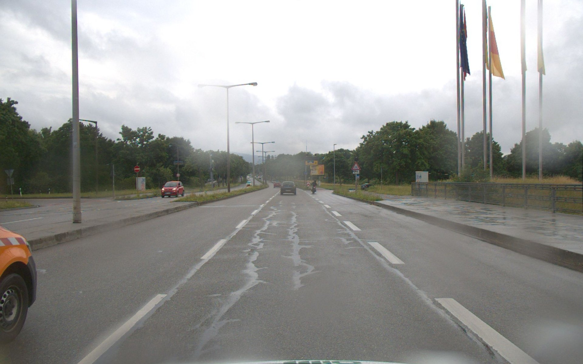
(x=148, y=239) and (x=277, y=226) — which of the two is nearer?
(x=148, y=239)

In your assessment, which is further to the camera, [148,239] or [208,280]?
[148,239]

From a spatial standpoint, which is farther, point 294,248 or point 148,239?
point 148,239

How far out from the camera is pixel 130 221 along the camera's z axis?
15.8 metres

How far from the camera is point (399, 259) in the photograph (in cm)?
961

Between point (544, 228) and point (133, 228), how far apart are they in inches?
452

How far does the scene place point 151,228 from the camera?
14.6m

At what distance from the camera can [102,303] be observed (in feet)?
19.7

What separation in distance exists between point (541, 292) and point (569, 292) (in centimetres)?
41

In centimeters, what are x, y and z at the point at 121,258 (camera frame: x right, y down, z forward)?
(-325, 140, 909)

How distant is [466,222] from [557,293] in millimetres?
8657

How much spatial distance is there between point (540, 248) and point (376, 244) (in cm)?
355

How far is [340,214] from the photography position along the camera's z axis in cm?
2139

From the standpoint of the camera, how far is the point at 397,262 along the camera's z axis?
9.23 metres

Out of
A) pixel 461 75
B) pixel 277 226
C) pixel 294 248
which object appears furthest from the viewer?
pixel 461 75

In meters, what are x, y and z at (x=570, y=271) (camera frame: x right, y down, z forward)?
(4.61, 1.49, 8.26)

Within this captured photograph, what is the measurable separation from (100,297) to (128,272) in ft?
5.04

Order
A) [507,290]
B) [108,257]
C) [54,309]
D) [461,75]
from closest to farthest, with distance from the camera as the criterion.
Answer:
1. [54,309]
2. [507,290]
3. [108,257]
4. [461,75]

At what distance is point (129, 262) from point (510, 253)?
768cm

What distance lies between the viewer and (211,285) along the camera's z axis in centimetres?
701

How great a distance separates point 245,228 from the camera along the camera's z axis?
588 inches

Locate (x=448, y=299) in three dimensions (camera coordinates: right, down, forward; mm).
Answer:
(1961, 1486, 6341)

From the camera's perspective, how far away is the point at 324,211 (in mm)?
23236
